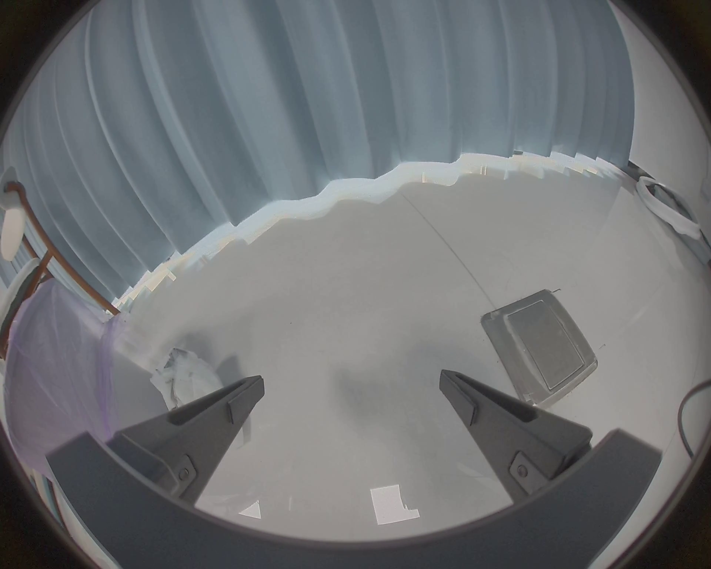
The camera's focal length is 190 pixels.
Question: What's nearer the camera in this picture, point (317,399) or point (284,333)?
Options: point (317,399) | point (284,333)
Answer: point (317,399)

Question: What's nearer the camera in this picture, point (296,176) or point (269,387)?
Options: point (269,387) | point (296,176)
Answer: point (269,387)

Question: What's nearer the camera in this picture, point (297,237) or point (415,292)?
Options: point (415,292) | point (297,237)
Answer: point (415,292)

